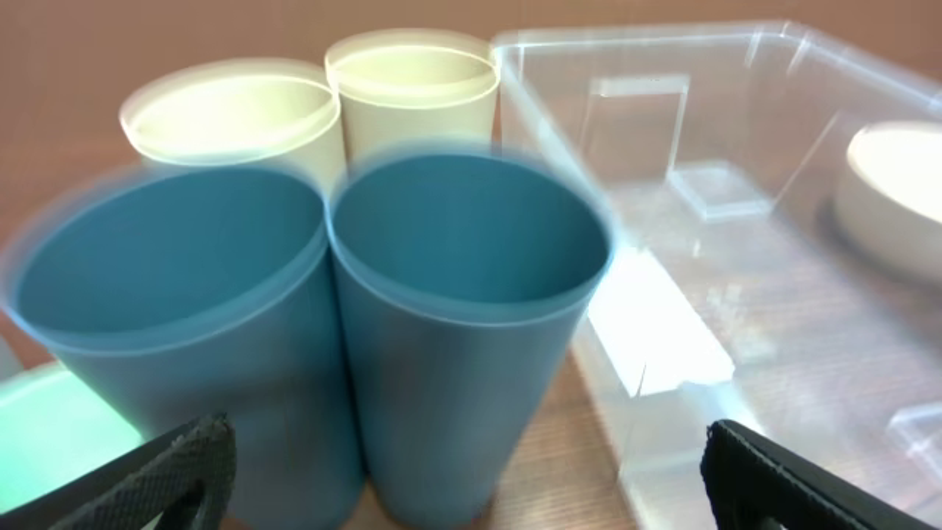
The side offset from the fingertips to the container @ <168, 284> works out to 12.0 cm left.
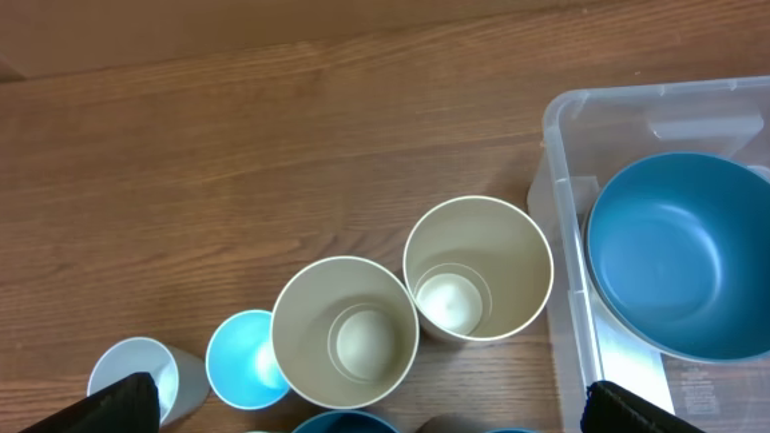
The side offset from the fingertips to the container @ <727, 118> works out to 28.4 cm right.
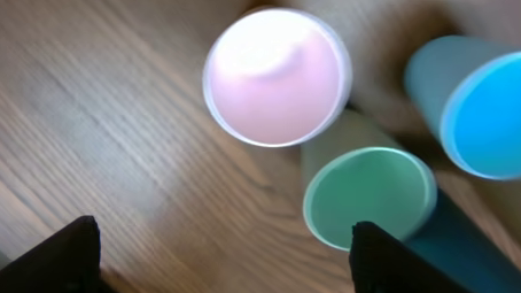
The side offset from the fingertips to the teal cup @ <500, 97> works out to 16.9 cm right.
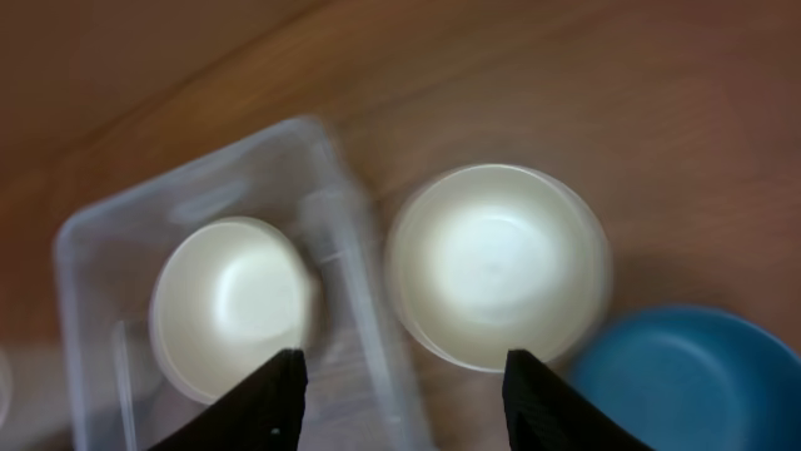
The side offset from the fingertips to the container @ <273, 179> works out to 12.5 cm left.
